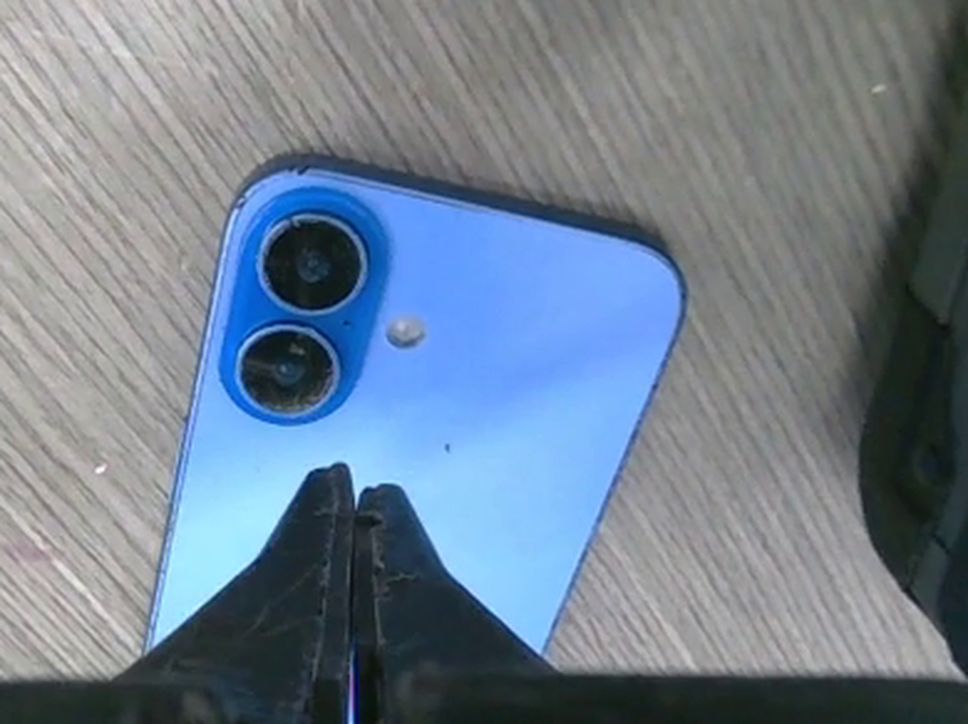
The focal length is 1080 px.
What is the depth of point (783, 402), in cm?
18.2
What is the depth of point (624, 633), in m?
0.20
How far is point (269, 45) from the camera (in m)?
0.15
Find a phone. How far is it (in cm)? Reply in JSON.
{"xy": [438, 335], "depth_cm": 16.8}
